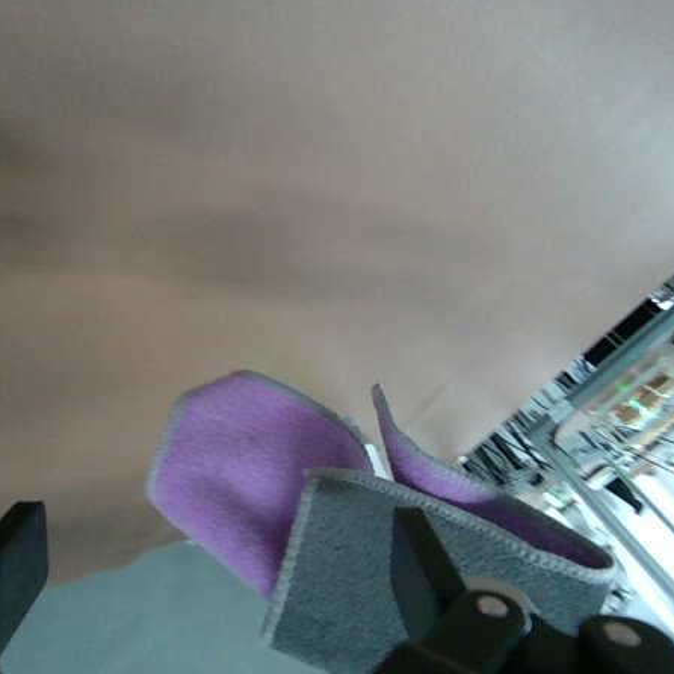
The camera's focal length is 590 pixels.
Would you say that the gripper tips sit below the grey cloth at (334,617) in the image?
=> No.
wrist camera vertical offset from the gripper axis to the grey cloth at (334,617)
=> 2.5 inches down.
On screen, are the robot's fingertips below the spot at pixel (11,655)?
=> No.
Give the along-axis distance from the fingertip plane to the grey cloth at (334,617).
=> About 2.5 inches.
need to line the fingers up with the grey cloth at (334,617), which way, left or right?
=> Right.
